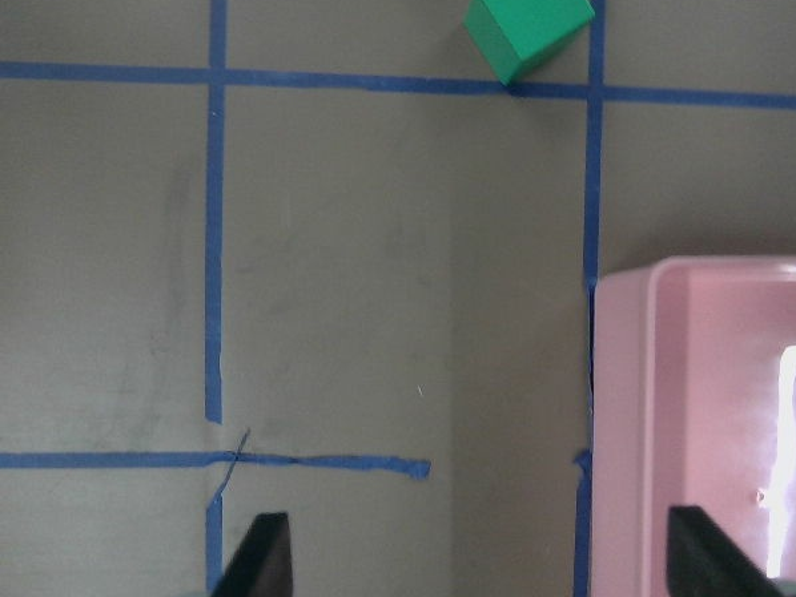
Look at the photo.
the green cube up/down offset (gripper frame): 0.193 m up
the green cube sideways correction: 0.037 m right
gripper approach offset of the green cube: 0.203 m
